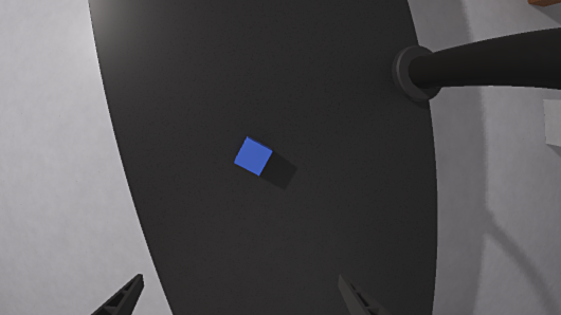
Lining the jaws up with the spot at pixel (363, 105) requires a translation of 0.188 meters to the right and 0.105 meters up.
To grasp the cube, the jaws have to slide right.
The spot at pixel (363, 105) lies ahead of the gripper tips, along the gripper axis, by 0.322 meters.
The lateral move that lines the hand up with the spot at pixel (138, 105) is 0.158 meters to the left.
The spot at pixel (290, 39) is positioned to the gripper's right.
